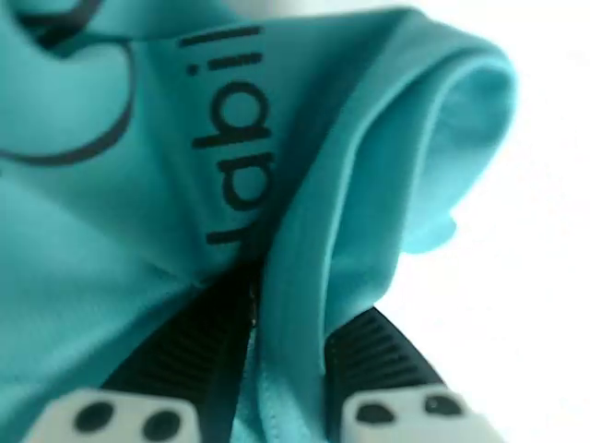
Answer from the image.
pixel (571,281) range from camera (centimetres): 20.2
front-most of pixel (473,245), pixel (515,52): pixel (515,52)
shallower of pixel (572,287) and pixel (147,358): pixel (147,358)
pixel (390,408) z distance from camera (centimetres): 7.5
